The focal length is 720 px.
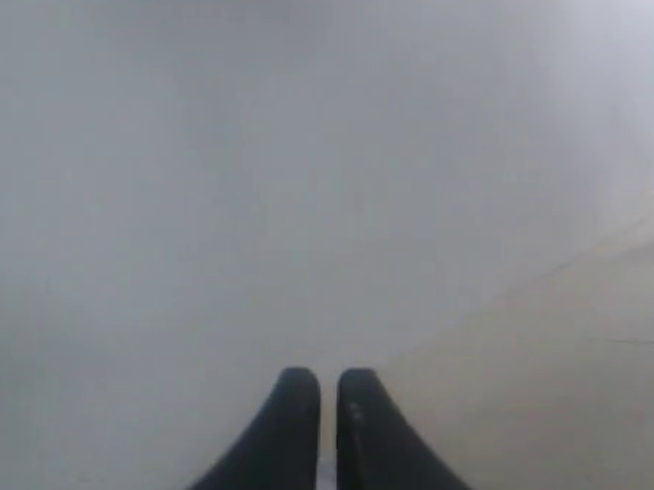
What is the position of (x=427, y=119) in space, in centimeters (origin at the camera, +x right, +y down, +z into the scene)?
(15.0, -18.7, 106.9)

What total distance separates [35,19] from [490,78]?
2.351 feet

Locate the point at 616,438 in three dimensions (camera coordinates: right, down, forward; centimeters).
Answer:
(28.1, 18.7, 69.8)

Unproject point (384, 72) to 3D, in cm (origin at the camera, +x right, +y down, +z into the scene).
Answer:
(8.0, -24.1, 100.7)

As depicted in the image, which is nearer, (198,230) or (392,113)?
(198,230)

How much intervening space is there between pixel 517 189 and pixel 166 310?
67.7 cm

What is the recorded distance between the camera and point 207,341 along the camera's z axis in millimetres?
825

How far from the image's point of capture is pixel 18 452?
2.267ft

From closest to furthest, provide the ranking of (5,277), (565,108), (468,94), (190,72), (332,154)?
1. (5,277)
2. (190,72)
3. (332,154)
4. (468,94)
5. (565,108)

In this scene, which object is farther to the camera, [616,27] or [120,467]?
[616,27]

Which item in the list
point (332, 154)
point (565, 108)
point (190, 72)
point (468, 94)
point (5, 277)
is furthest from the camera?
point (565, 108)

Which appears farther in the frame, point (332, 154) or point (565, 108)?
point (565, 108)

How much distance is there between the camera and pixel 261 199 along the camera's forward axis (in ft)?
2.858

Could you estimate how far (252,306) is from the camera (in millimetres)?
865

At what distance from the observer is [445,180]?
3.594ft

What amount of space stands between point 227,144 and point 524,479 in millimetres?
480

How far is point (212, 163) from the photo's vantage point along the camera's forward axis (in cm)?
82.6

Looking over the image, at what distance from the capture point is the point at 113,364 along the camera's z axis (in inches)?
29.58

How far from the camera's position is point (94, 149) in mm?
735

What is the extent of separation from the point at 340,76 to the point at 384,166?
0.139m

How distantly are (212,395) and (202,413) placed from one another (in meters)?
0.022

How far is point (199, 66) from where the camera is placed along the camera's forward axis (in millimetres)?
814

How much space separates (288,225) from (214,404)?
0.234m
